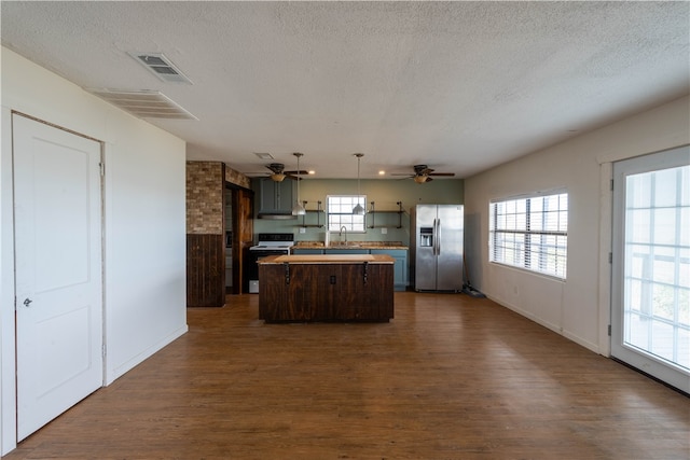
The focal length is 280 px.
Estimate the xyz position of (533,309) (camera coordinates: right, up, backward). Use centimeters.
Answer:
(267, -113, -399)

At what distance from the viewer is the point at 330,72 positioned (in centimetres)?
186

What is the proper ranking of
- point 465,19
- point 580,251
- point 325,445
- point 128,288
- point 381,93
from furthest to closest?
1. point 580,251
2. point 128,288
3. point 381,93
4. point 325,445
5. point 465,19

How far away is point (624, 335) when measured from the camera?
2709mm

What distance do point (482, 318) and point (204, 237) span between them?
4472 millimetres

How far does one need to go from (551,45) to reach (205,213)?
464cm

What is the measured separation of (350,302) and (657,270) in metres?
3.06

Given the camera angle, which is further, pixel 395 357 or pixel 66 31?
pixel 395 357

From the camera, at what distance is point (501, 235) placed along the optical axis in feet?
16.1

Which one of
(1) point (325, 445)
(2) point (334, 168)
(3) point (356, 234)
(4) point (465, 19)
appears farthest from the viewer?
(3) point (356, 234)

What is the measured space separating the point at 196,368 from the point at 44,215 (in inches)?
67.6

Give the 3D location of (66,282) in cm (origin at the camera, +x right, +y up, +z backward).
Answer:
(-202, -38, -204)

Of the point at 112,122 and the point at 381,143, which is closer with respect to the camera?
the point at 112,122

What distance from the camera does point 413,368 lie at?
264cm

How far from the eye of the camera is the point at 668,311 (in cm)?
236

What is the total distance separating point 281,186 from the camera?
611 cm

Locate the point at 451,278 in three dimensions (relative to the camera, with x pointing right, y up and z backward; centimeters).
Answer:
(212, -97, -563)

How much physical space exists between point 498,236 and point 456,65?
399 centimetres

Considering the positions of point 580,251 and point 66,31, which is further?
point 580,251

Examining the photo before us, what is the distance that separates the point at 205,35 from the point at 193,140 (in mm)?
2203

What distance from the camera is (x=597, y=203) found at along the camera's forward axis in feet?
9.71

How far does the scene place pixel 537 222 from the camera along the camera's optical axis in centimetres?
402

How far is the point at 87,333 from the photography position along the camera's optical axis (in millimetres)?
2221
